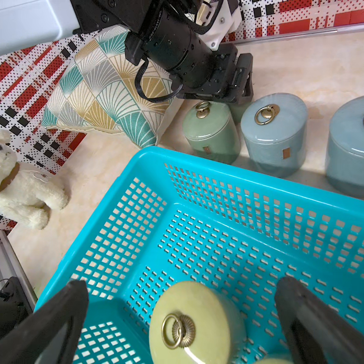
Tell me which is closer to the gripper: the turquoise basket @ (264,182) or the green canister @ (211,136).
turquoise basket
